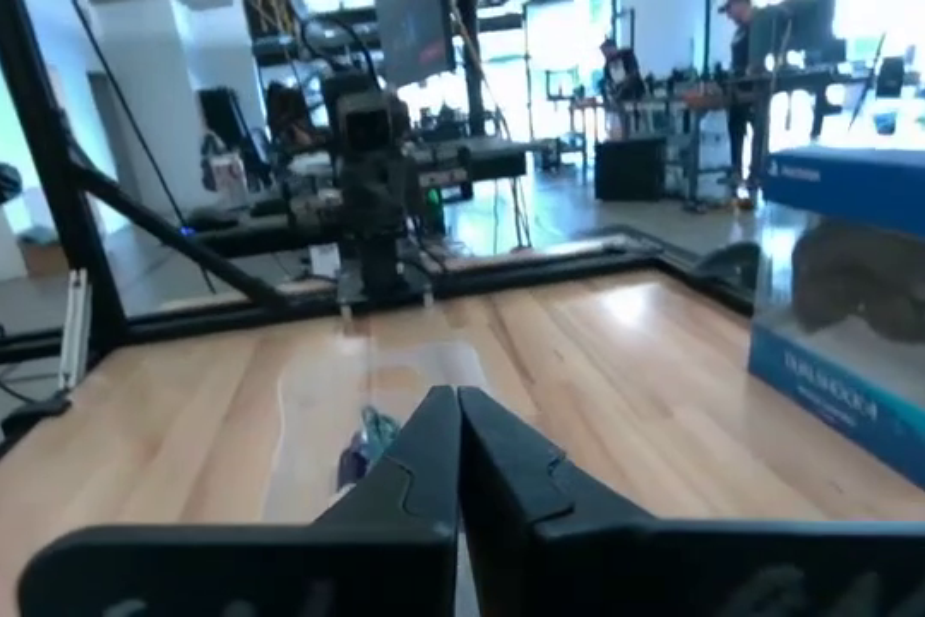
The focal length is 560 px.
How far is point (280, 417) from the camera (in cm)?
50.6
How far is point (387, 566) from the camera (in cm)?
3.5
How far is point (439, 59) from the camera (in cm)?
117.7
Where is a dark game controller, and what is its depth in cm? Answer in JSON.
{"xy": [874, 275], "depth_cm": 34.4}
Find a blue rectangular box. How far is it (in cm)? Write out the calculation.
Position in the image: (853, 340)
Edge pixels: (853, 149), (853, 439)
Span in the image = 439 - 149 = 290 px
Physical span ~ 19.1 cm
Depth = focal length * physical span / span in the image = 560 * 19.1 / 290 = 36.9 cm
